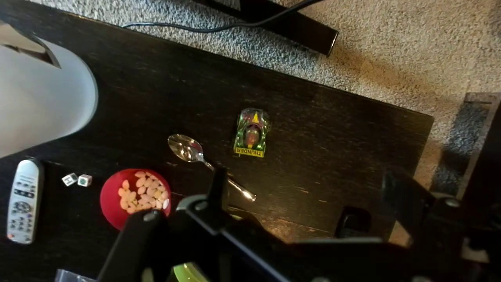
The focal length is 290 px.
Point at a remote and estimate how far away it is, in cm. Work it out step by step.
Pixel: (24, 202)
Edge pixels: (9, 198), (39, 203)
Span in the image = sqrt((39 - 9)^2 + (203 - 198)^2) = 30 px
Actual span: about 5.2 cm
Depth = focal length * actual span / span in the image = 290 * 5.2 / 30 = 50.3 cm
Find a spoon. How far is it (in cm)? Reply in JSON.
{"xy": [186, 147], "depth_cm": 51.2}
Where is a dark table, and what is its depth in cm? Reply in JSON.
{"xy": [332, 129], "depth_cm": 52.6}
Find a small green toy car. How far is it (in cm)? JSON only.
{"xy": [251, 132], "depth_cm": 48.1}
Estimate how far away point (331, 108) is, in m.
0.519
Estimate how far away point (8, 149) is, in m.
0.348
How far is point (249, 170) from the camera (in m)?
0.539
